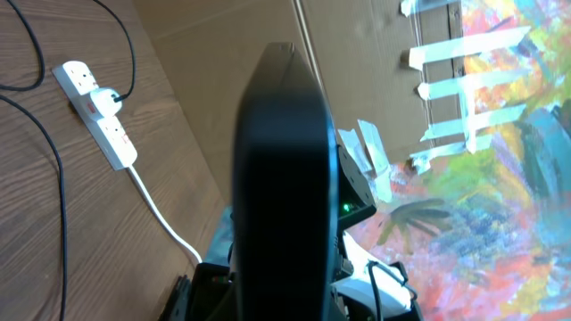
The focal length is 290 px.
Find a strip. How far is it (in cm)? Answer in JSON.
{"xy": [476, 44], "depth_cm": 82.1}
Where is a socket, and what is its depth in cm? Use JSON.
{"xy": [74, 76], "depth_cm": 49.9}
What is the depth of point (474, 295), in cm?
121.3
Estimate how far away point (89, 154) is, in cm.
51.4
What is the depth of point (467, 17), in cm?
79.5
